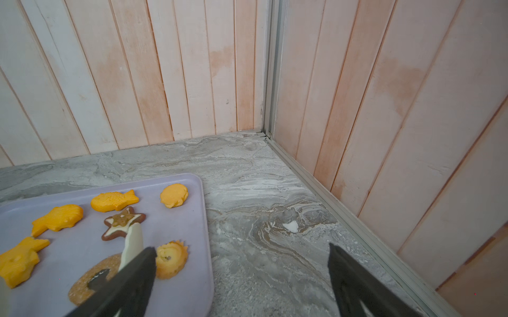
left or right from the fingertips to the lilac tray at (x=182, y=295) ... Left
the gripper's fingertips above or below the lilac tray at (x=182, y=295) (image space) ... Above
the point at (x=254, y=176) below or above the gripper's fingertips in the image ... Above
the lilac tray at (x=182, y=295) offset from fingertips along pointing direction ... 0.042m
